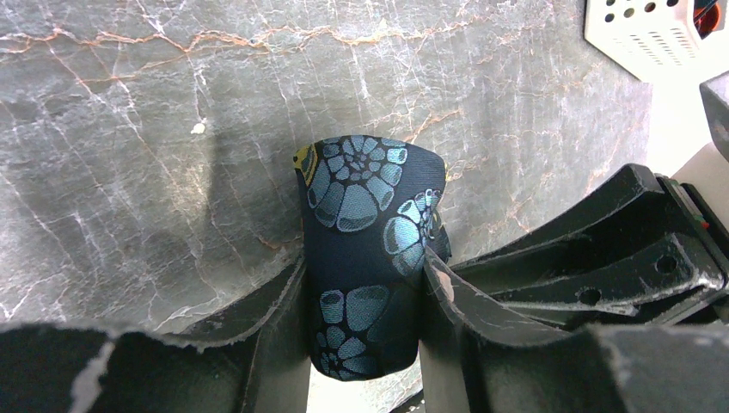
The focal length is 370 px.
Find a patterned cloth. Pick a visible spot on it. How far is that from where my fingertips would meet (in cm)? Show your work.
Where the fingertips would meet: pixel (365, 254), depth ≈ 14.9 cm
Patterned cloth: pixel (370, 178), depth ≈ 10.8 cm
Ahead = object depth - fingertip depth = 10.8 - 14.9 = -4.1 cm
Right of the fingertips ≈ 0.2 cm
Down from the fingertips ≈ -2.7 cm
Distance = √(ahead² + right² + down²) = √((-4.1)² + 0.2² + (-2.7)²) = 4.9 cm
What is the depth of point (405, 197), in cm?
11.1
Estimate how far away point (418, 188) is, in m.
0.114
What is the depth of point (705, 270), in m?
0.138
